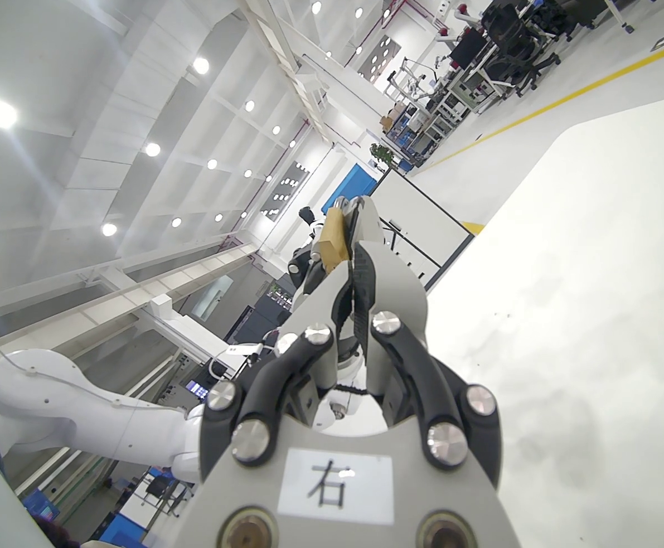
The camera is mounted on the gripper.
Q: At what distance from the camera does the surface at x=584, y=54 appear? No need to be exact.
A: Roughly 221 centimetres from the viewpoint.
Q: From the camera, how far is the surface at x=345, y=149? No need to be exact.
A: Somewhere near 609 centimetres.
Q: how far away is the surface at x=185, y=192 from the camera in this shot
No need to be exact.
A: The camera is 461 centimetres from the surface at x=185, y=192.
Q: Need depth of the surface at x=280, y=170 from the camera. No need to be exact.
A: 625 centimetres.
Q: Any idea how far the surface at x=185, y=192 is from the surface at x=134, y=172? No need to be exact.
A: Estimated: 109 centimetres.
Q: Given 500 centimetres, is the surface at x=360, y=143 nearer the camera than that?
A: no
